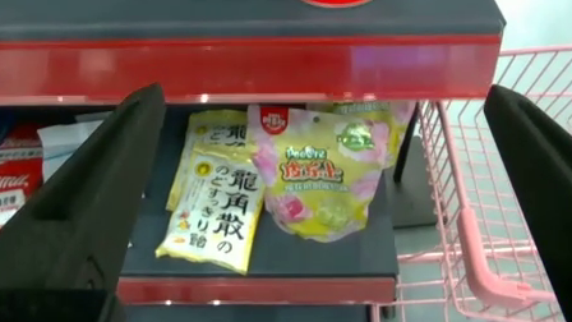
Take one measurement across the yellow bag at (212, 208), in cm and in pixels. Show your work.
Actual size ≈ 16.1 cm
Opposite edges: (201, 260), (224, 157)
Size in pixels = √((224 - 201)² + (260 - 157)²) = 106 px
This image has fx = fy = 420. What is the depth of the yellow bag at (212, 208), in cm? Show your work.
Depth = focal length · actual size / size in pixels = 420 · 16.1 / 106 = 63.8 cm
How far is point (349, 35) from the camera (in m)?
0.246
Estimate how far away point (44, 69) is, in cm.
24.9
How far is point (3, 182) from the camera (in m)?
0.618
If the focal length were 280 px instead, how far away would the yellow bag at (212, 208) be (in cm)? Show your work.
Depth = focal length · actual size / size in pixels = 280 · 16.1 / 106 = 42.5 cm
